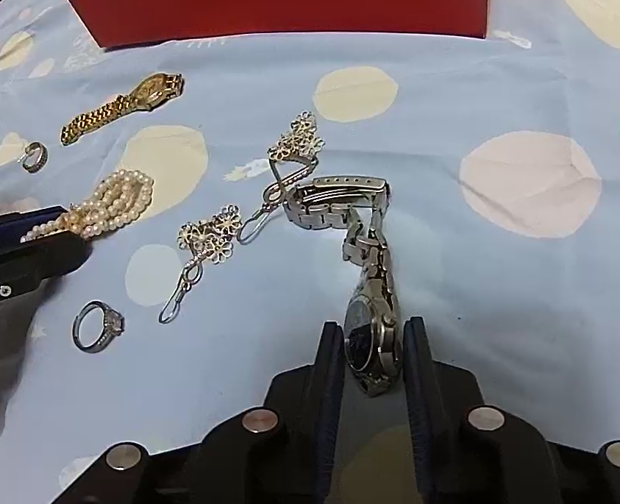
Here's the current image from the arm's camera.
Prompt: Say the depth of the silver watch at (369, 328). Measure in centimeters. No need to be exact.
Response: 12 cm

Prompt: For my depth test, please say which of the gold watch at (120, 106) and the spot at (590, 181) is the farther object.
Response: the gold watch at (120, 106)

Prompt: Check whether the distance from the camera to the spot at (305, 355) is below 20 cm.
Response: yes

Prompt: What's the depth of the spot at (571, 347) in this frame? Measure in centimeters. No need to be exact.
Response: 11 cm

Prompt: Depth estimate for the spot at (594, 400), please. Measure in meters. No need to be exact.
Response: 0.10 m

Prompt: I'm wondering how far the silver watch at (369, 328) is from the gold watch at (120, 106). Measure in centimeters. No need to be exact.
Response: 18 cm

